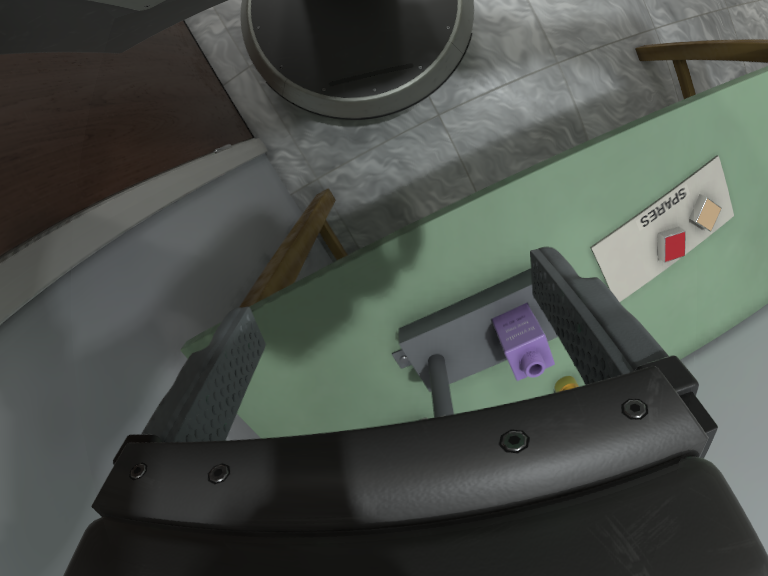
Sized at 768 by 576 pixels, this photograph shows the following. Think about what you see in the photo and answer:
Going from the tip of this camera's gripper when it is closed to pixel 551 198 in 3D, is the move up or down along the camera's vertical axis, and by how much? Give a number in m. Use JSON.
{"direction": "up", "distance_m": 0.092}

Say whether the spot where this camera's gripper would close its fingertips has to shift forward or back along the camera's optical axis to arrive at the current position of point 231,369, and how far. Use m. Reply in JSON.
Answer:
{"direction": "back", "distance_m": 0.023}

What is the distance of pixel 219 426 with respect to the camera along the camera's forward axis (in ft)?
0.37

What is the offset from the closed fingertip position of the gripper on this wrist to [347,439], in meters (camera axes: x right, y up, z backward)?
(-0.008, -0.021, 0.089)

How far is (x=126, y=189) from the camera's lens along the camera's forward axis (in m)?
0.52

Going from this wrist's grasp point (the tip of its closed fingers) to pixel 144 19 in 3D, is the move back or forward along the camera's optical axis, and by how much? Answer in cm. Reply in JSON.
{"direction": "forward", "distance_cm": 4.3}

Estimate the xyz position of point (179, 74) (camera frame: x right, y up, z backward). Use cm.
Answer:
(-49.9, 52.1, -78.8)

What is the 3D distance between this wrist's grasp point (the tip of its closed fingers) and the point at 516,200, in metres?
0.26

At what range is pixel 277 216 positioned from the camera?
101.4 centimetres

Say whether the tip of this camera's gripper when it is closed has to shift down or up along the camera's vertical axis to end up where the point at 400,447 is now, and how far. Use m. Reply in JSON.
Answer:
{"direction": "down", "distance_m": 0.020}

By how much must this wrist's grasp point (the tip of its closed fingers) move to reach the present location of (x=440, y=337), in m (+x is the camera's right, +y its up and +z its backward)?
(0.055, -0.045, -0.245)

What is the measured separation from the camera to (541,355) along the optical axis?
1.110ft

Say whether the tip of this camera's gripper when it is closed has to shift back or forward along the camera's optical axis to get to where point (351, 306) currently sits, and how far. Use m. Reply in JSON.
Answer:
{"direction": "forward", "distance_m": 0.265}

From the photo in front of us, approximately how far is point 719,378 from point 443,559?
0.57 meters

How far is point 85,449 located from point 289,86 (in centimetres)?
79.6

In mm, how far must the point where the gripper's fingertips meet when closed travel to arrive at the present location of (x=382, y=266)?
244

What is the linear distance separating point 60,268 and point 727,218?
2.557 ft

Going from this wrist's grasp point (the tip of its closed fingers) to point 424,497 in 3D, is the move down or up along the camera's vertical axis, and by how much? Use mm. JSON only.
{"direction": "down", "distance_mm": 24}

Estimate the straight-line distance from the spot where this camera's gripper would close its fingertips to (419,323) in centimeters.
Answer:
26.7

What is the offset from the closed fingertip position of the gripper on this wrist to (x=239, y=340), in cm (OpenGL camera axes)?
(-5.6, -1.4, 1.2)
